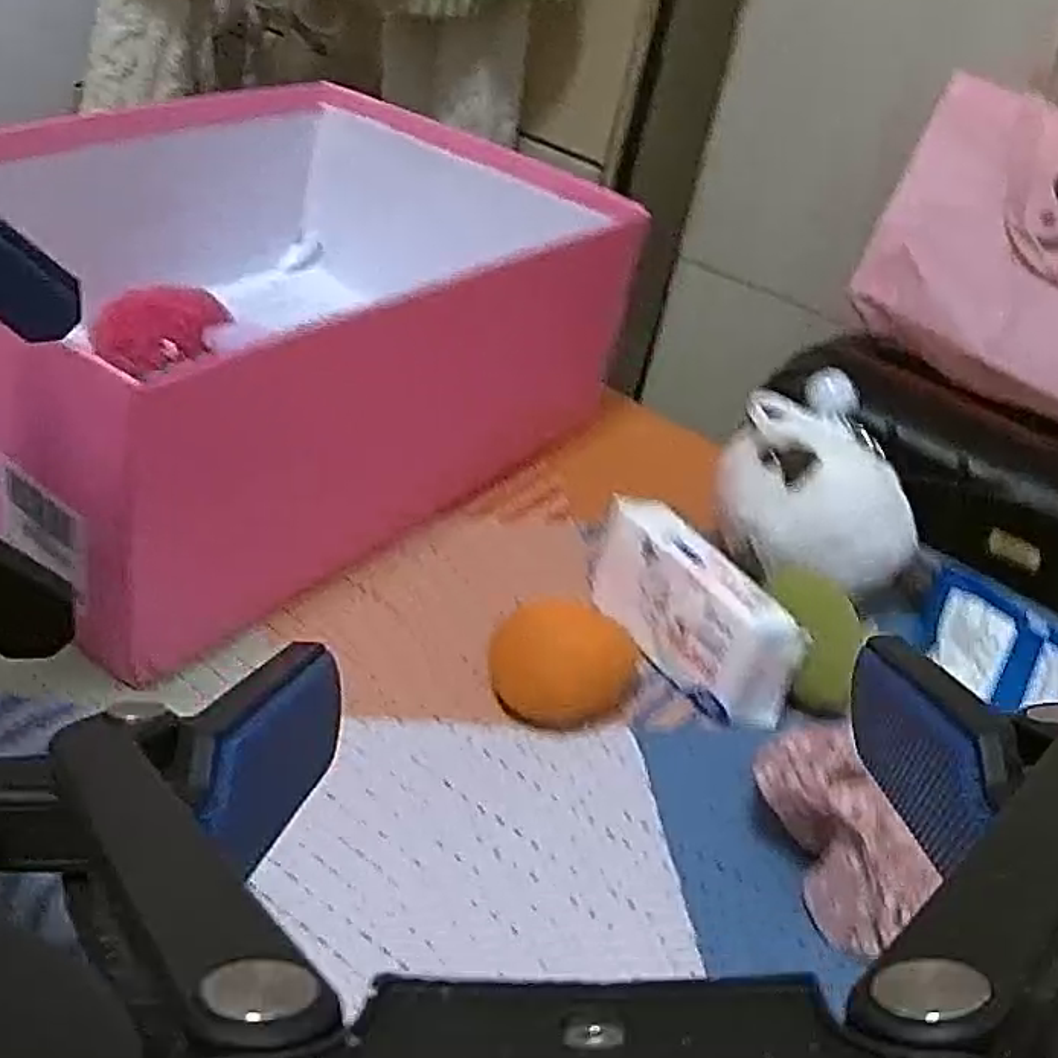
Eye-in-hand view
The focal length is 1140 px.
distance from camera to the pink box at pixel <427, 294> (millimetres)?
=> around 372 mm
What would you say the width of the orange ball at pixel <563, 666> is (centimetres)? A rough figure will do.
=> around 5 cm
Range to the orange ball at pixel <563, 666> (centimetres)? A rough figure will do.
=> around 35 cm
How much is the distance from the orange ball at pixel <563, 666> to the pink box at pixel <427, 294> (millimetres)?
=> around 129 mm
